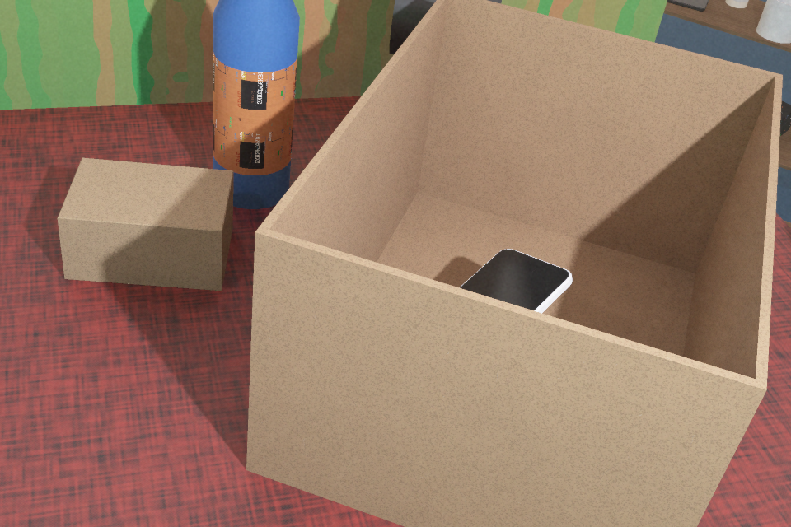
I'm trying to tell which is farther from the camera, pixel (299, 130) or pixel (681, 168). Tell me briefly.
Given pixel (299, 130) and pixel (681, 168), the farther one from the lens is pixel (299, 130).
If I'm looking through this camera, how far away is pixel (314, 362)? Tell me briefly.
The estimated depth of pixel (314, 362) from the camera is 0.634 m.
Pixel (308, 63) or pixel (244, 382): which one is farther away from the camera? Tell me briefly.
Of pixel (308, 63) and pixel (244, 382), the more remote from the camera is pixel (308, 63).
